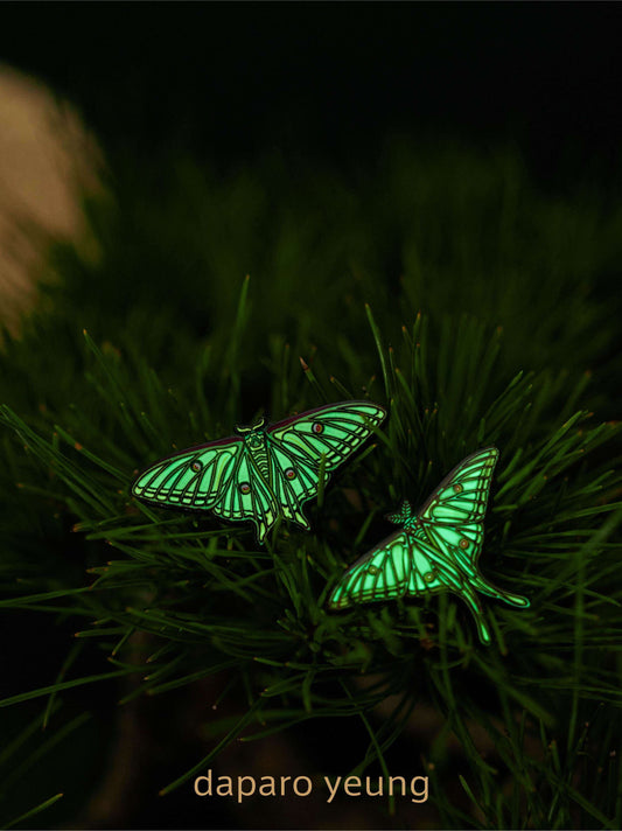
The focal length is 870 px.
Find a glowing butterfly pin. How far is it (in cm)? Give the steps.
Position in the image: (263, 467)
Edge pixels: (134, 495), (382, 420)
Size in the image = sqrt((382 - 134)^2 + (495 - 420)^2) = 259 px
Actual size ≈ 4.8 cm
Distance = focal length * actual size / size in the image = 870 * 4.8 / 259 = 16.1 cm
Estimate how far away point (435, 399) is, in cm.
18.3
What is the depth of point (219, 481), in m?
0.162
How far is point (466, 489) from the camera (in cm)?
15.6
